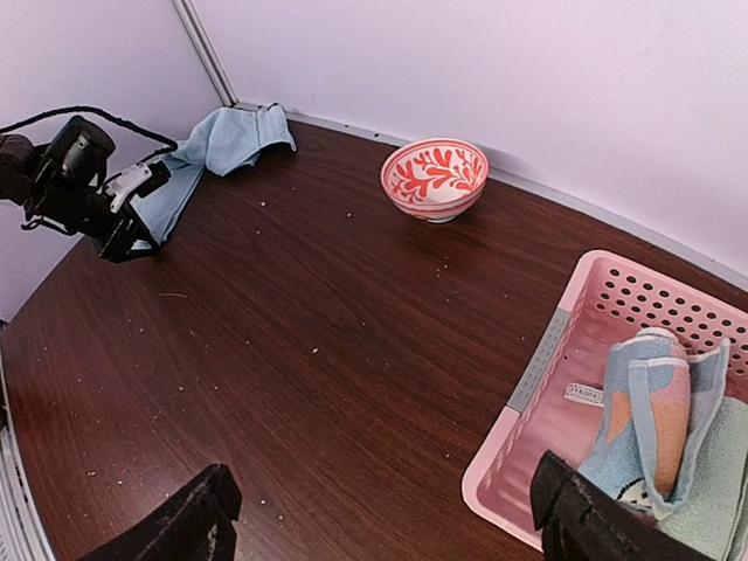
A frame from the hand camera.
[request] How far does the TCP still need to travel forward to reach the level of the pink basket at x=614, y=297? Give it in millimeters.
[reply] 196
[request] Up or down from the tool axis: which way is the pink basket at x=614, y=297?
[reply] down
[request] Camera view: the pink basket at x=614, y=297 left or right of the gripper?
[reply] right
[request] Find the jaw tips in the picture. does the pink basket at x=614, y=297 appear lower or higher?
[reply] higher
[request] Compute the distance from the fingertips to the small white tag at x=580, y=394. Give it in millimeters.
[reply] 253
